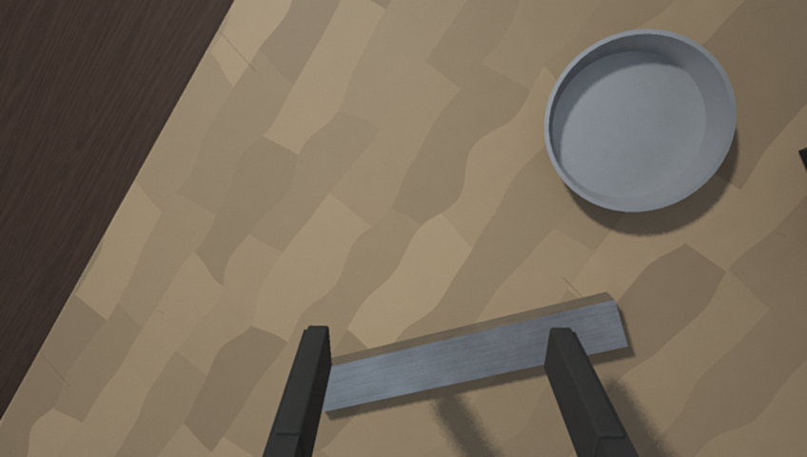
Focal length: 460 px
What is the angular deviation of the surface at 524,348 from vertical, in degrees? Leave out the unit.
90
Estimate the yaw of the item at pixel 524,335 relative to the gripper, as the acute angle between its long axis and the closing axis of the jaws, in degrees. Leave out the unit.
18
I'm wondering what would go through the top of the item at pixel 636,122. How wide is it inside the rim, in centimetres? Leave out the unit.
6.3
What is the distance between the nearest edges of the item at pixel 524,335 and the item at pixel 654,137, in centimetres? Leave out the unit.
3.6
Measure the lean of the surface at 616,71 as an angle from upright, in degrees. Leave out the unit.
90
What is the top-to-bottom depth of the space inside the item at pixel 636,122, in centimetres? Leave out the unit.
1.3
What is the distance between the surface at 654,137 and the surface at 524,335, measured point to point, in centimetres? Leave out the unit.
9.5
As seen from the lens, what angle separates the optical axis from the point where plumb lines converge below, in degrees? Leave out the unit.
12
